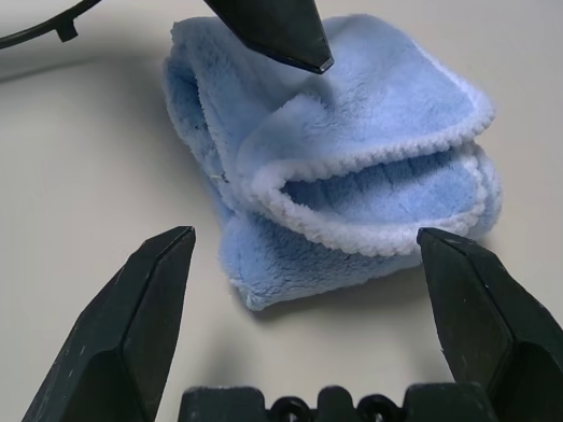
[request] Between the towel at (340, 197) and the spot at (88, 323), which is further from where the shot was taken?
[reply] The towel at (340, 197).
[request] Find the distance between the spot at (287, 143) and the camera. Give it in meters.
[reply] Estimated at 0.154 m.
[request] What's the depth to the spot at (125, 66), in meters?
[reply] About 0.252 m from the camera.
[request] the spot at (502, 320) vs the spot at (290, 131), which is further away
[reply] The spot at (290, 131) is the more distant one.
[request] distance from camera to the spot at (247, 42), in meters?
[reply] It's about 0.142 m away.
